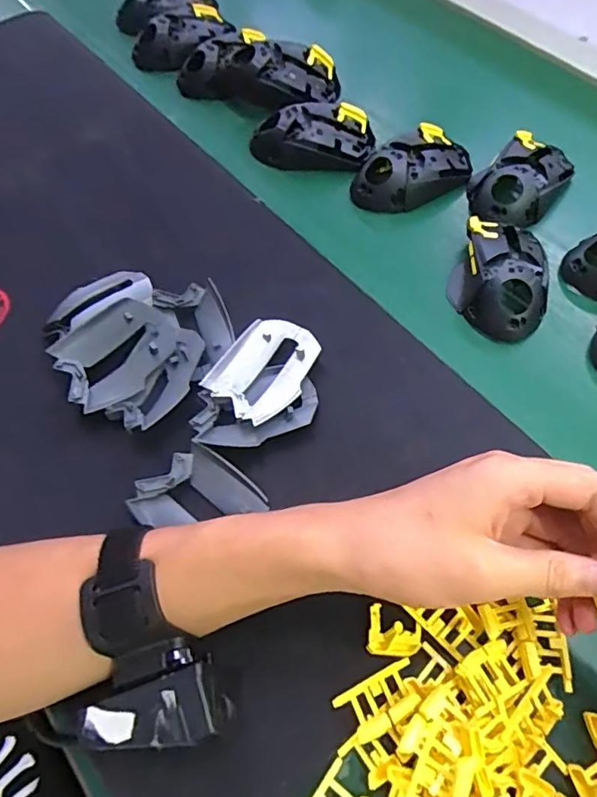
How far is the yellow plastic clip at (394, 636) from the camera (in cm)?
29.4
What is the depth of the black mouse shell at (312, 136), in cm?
50.8
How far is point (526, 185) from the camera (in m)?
0.466
